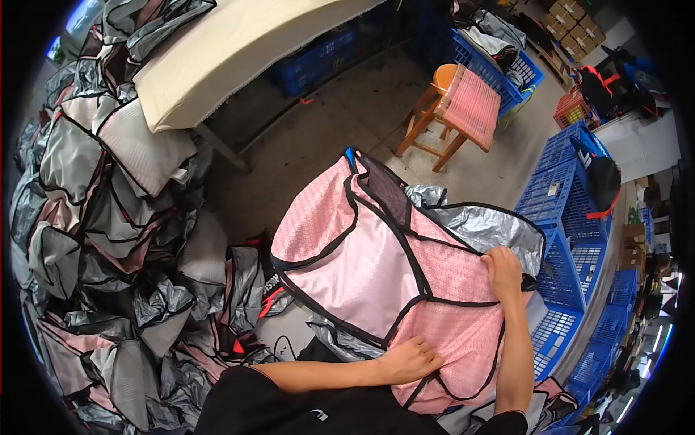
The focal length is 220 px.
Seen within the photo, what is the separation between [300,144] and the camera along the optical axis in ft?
3.956

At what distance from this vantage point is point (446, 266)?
451 mm

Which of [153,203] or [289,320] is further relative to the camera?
[289,320]

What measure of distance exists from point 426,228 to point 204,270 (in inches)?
32.13

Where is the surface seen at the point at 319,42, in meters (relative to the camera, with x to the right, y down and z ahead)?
(-0.161, -0.988, 0.975)

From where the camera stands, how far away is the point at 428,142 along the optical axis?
1266 millimetres

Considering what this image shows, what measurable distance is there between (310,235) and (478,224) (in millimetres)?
414

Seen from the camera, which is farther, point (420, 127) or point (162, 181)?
point (420, 127)

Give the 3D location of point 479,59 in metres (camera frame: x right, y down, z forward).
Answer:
(0.752, -0.890, 0.859)

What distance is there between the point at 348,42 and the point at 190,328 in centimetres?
175.8

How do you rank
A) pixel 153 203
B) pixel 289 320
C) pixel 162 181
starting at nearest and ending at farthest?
pixel 162 181
pixel 153 203
pixel 289 320

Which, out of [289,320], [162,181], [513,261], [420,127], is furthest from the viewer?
[289,320]

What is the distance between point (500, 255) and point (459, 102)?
0.535 m

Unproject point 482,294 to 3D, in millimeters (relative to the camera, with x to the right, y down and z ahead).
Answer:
(304, 179, 410)

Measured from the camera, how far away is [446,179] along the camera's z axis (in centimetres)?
120.8

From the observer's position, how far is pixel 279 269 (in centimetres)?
42.7

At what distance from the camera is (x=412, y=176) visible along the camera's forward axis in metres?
1.185

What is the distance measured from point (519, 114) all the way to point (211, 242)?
2231 mm

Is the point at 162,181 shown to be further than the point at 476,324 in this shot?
Yes

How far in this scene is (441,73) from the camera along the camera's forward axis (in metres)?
0.661

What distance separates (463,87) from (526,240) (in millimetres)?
565

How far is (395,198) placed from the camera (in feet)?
1.760

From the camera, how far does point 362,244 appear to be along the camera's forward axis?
45.5 cm
